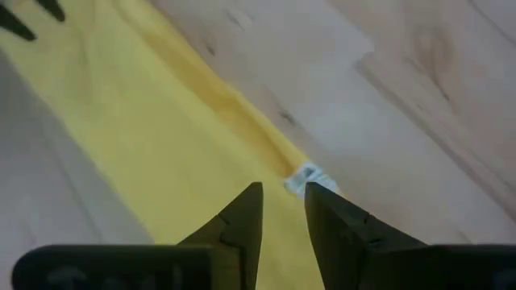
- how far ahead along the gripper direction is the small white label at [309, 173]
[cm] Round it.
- 4 cm
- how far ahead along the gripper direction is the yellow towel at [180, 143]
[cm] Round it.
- 7 cm
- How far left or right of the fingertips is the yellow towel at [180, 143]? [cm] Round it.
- left 6 cm
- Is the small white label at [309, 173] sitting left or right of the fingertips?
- right
